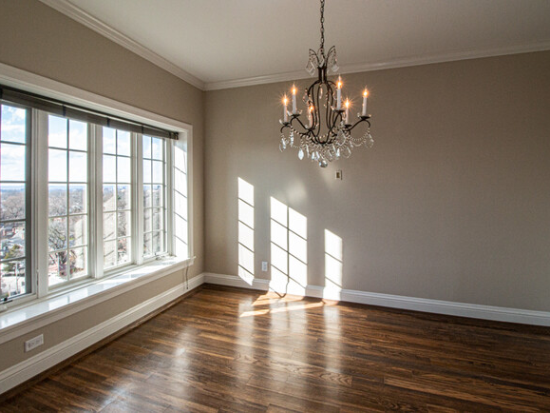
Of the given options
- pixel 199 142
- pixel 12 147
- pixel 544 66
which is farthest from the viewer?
pixel 199 142

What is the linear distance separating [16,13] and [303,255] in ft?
11.5

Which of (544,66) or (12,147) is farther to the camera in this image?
(544,66)

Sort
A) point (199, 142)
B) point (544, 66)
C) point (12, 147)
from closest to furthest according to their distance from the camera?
point (12, 147) → point (544, 66) → point (199, 142)

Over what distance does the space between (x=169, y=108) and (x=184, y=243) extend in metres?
1.72

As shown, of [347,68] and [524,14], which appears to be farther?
[347,68]

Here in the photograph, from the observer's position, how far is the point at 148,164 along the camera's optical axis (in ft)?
12.2

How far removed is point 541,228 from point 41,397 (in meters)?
4.58

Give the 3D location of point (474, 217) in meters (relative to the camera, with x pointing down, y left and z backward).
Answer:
(0.12, -2.15, -3.39)

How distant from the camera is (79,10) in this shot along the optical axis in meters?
2.50

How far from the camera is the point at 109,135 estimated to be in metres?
3.16

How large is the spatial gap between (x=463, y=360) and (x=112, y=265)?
3418 mm

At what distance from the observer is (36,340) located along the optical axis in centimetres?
227

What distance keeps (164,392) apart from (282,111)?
3280 mm

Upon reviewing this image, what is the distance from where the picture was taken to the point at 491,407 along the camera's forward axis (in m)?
2.04

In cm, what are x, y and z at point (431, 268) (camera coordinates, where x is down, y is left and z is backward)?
(70, -177, -355)

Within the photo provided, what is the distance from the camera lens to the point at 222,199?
4417 mm

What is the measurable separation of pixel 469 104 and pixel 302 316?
292 cm

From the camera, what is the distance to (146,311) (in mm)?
3395

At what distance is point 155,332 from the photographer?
3.04 meters

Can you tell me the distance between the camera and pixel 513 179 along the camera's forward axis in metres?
3.27

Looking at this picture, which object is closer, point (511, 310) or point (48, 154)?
point (48, 154)

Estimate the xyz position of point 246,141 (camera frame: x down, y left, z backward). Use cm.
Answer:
(-90, 40, -425)
